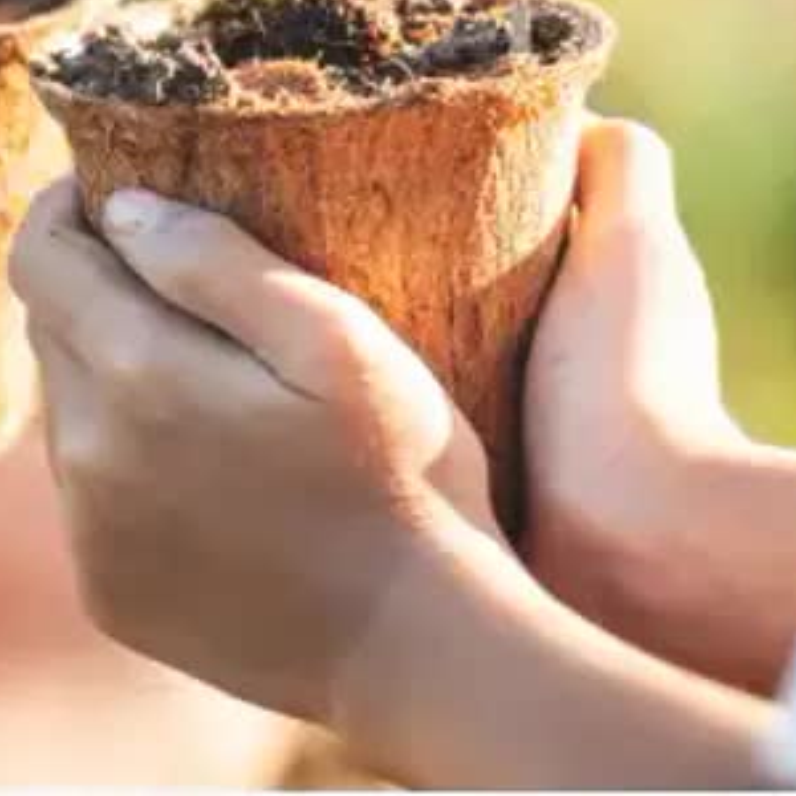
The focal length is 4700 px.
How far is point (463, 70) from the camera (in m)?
0.664
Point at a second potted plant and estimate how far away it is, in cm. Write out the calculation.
Pixel: (359, 139)
Edge pixels: (126, 11), (555, 250)
Span in pixels = √((555 − 126)² + (250 − 11)²) = 491 px
Physical span ≈ 6.9 cm
Distance = focal length × physical span ÷ span in pixels = 4700 × 6.9 ÷ 491 = 66.0 cm
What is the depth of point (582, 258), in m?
0.686
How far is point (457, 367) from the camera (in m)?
0.669
